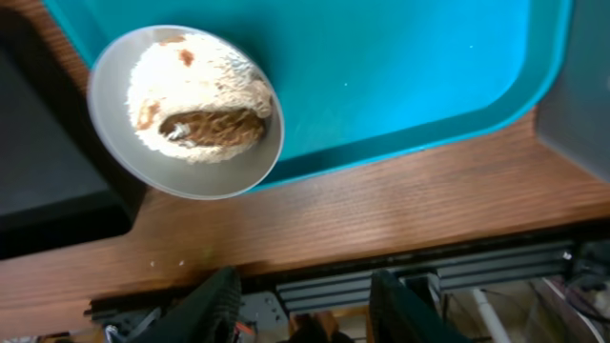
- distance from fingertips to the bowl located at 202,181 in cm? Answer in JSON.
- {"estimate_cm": 16.4}
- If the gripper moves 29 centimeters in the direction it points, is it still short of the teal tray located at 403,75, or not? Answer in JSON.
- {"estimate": false}
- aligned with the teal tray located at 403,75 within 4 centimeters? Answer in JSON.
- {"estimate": false}
